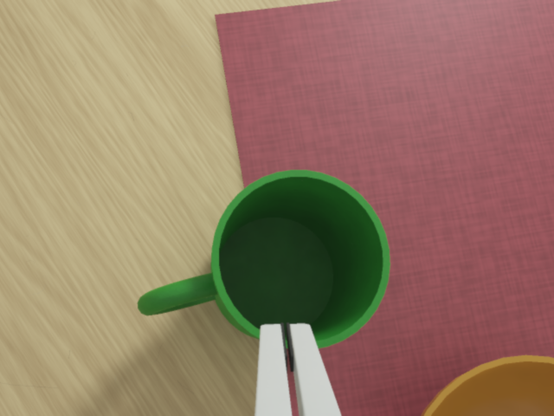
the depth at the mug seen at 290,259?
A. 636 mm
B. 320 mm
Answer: B
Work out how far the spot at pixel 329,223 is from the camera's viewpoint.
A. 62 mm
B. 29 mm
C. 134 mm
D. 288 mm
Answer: D
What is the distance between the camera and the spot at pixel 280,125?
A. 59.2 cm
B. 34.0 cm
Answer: B
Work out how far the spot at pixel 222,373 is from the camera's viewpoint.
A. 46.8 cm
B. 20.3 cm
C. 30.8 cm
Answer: C
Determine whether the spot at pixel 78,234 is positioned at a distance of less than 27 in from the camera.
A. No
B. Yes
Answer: B
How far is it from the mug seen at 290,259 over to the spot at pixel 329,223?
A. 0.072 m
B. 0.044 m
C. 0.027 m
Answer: B
